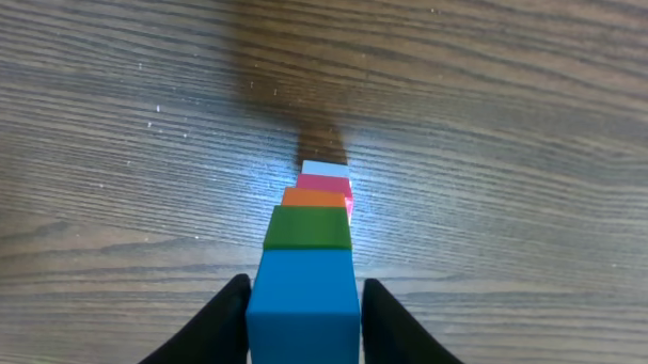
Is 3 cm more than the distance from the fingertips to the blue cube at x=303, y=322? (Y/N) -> Y
